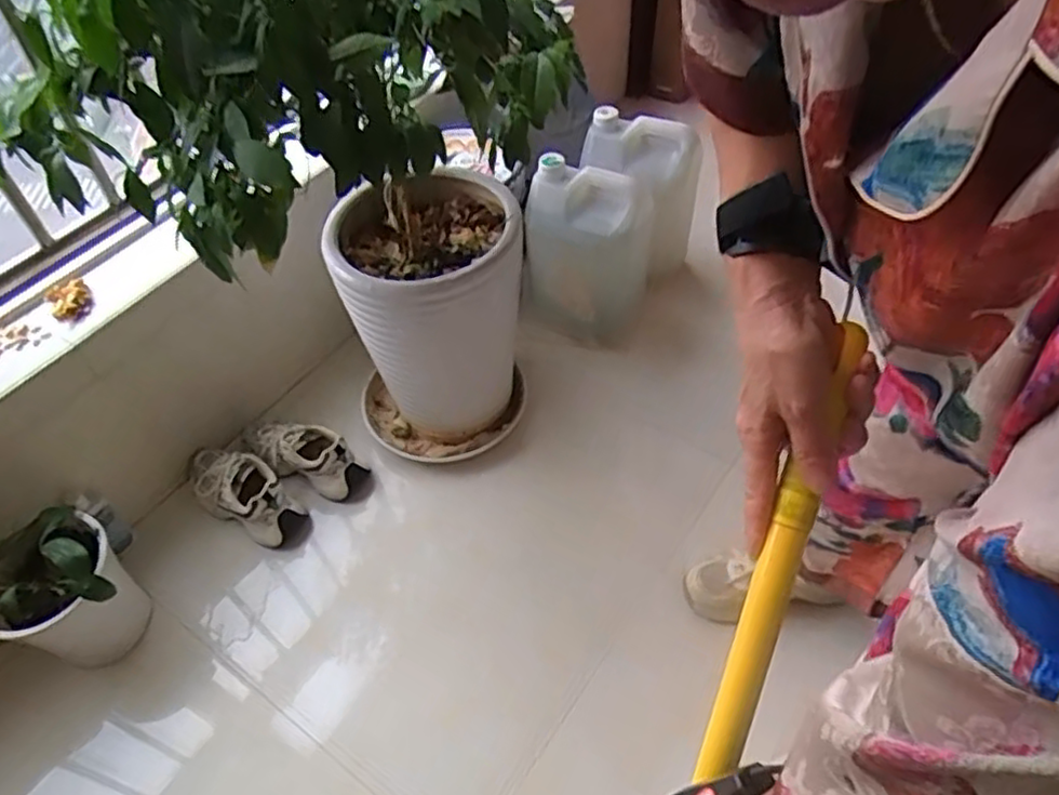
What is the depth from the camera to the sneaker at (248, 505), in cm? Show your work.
Opposite edges: (191, 459), (304, 530)
Physical size across the line of sight ≈ 24.0 cm
Size in the image = √((304 - 191)² + (530 - 459)²) = 133 px
Focal length ≈ 720 px
Distance = focal length · physical size / size in the image = 720 · 24.0 / 133 = 129.9 cm
